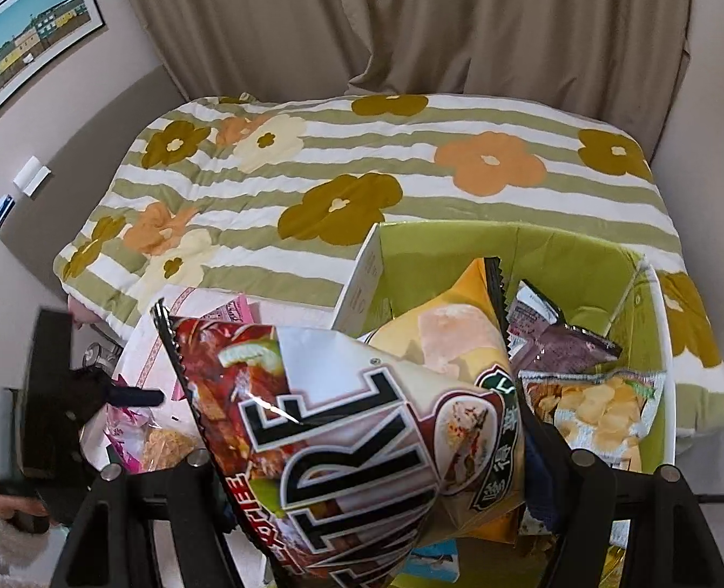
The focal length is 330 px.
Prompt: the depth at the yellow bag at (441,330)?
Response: Close to 9.3 cm.

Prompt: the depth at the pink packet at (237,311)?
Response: Close to 38.6 cm.

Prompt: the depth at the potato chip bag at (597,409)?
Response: Close to 15.1 cm.

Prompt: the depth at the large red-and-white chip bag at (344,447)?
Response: Close to 6.6 cm.

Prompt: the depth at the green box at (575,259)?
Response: Close to 24.8 cm.

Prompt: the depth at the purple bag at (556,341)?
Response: Close to 23.2 cm.

